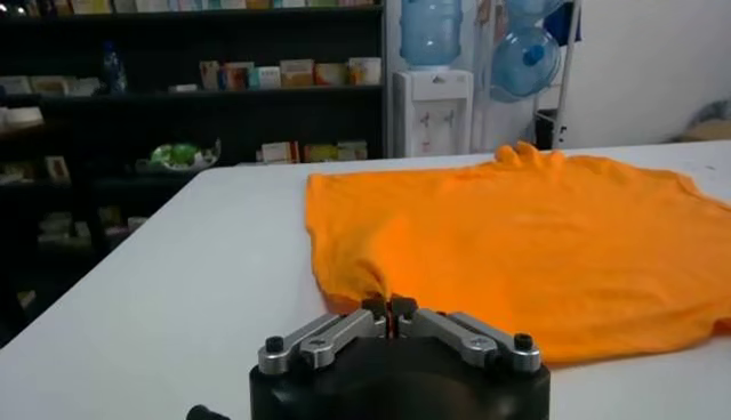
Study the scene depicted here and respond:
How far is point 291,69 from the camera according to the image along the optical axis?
174.8 cm

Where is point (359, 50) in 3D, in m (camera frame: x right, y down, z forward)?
(-0.047, -0.789, 1.816)

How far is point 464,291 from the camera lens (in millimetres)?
315

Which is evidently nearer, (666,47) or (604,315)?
(604,315)

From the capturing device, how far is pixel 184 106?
184.8cm

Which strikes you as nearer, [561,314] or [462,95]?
[561,314]

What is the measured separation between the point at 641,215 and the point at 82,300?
0.603 m

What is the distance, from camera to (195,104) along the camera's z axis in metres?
1.846

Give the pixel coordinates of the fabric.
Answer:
(514, 241)

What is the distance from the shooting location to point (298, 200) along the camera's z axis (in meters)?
0.547

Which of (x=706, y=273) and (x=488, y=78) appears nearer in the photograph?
(x=706, y=273)

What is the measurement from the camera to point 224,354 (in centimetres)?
27.5

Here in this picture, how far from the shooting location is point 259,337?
290mm

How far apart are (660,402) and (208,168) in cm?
191.9

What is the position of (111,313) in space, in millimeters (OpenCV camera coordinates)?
(-225, 87, 324)

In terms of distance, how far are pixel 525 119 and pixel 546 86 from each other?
17.40 inches

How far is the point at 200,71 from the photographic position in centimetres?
178.7

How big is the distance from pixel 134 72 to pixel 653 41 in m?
2.633
